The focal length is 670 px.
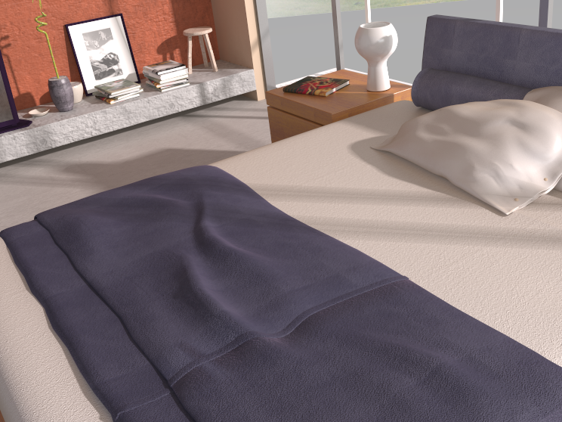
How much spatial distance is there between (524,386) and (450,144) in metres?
1.20

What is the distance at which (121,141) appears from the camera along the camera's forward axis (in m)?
5.08

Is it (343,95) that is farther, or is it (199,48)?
(199,48)

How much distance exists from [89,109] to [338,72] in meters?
2.01

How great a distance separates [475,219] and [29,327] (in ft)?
4.61

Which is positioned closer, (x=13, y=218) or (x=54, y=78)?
(x=13, y=218)

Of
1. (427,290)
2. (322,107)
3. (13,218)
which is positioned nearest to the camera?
(427,290)

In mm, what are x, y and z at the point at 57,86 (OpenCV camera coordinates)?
(-1613, -896, 4860)

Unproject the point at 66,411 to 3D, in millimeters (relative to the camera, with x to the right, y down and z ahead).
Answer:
(-501, 468, 1572)

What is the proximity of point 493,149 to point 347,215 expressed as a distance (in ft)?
1.88

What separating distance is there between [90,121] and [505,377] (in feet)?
13.2

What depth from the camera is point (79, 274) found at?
2.13 metres

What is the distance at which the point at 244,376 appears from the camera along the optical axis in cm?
156

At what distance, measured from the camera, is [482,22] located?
300 centimetres

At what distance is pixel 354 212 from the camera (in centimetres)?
232

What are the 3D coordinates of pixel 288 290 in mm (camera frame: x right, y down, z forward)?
(22, 219, 1857)

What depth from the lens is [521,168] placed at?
228cm

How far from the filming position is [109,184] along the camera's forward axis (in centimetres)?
432

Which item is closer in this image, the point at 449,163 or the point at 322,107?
the point at 449,163

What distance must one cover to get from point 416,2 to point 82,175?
18.8m

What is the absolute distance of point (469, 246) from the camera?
2.02 metres

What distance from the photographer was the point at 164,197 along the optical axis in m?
2.53

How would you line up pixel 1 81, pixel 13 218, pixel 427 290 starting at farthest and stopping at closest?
pixel 1 81
pixel 13 218
pixel 427 290
